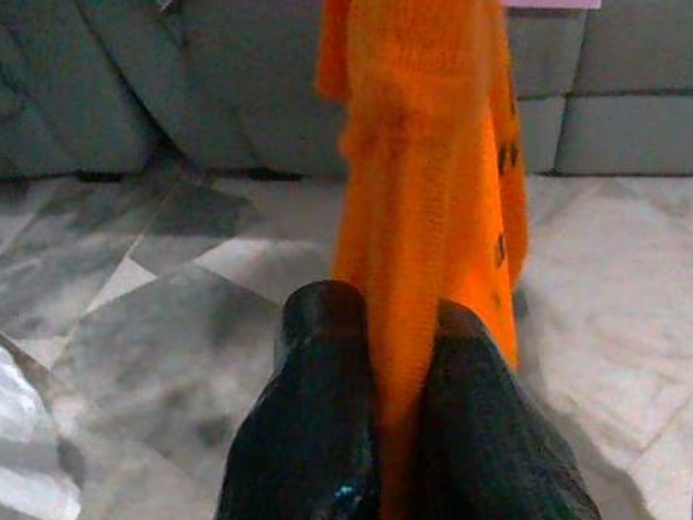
Q1. Could you estimate how far the orange cloth located at <429, 212> is from the camera?
A1. 68 mm.

Q2. Could you estimate how far the spot at <40, 254> is from the camera?
A2. 1161 mm.

Q3. Could you estimate how far the spot at <248, 294> is from the camera?
A3. 995 mm.

Q4. Could you estimate how far the spot at <203, 438> is from the camera?
A4. 843 mm.

